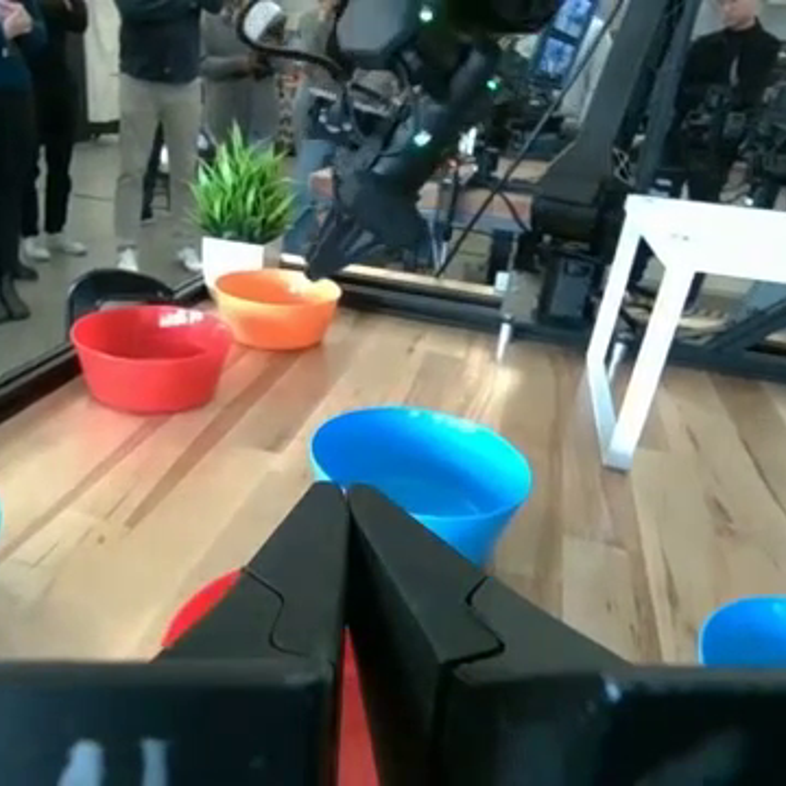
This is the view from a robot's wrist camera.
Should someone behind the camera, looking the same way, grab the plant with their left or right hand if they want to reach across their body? right
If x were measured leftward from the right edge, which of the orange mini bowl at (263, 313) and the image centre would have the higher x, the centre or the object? the object
